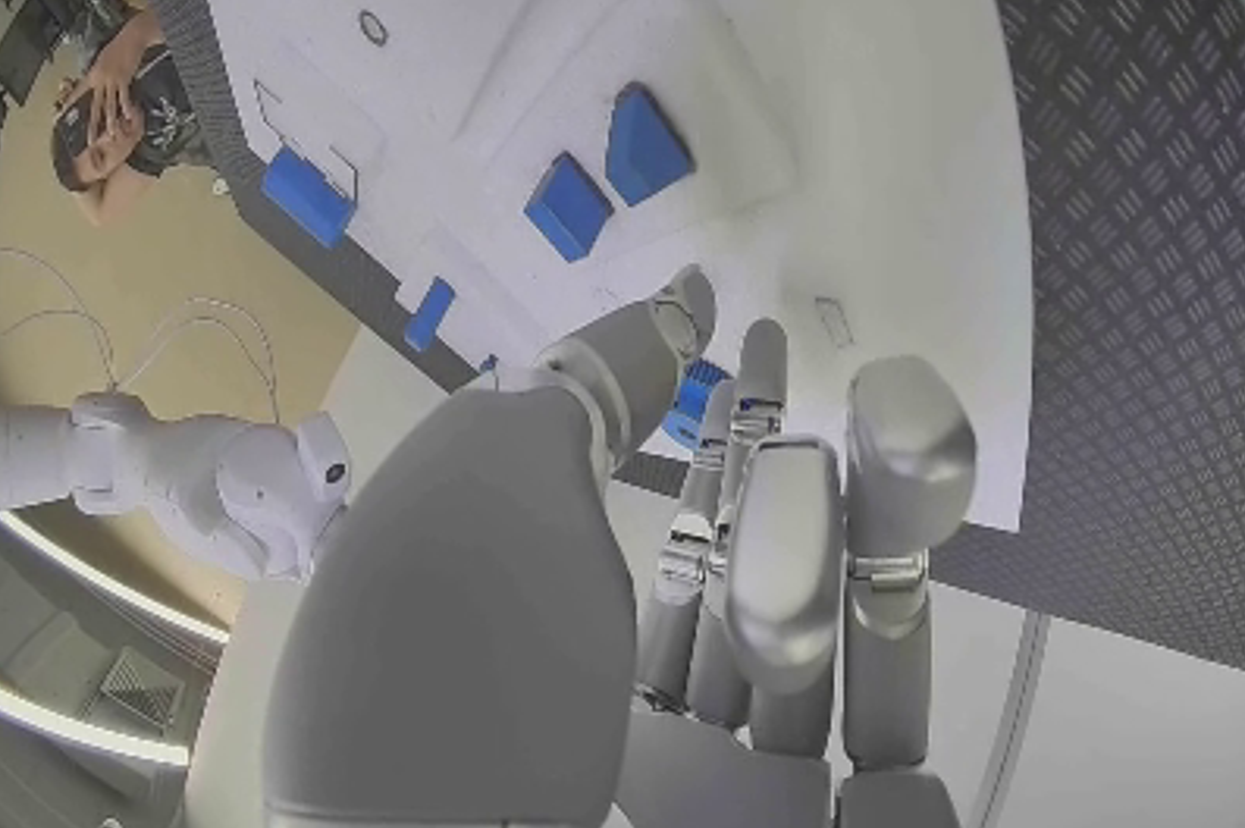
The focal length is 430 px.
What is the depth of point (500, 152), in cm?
13.3
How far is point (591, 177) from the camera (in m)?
0.119
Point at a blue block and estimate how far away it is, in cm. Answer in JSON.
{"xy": [647, 155], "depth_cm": 8.9}
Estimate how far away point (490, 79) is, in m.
0.109
